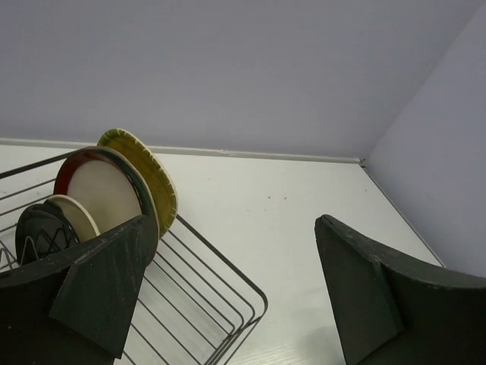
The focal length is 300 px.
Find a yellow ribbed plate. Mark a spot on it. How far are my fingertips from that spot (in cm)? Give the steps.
Where the fingertips would meet: pixel (233, 219), depth: about 14.9 cm
Yellow ribbed plate: pixel (144, 163), depth: about 39.7 cm
Forward = object depth - fingertip depth = 39.7 - 14.9 = 24.8 cm
Right of the fingertips: about -12.9 cm
Down from the fingertips: about -4.7 cm
Total distance = sqrt(forward^2 + right^2 + down^2) = sqrt(24.8^2 + (-12.9)^2 + (-4.7)^2) = 28.3 cm
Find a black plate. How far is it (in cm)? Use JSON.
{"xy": [37, 232], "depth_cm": 39.1}
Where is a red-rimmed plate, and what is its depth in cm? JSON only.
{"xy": [102, 186], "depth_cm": 42.0}
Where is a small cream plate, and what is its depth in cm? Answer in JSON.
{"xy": [74, 217], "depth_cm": 39.2}
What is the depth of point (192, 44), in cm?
60.3
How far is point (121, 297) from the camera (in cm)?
11.3
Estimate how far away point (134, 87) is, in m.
0.632
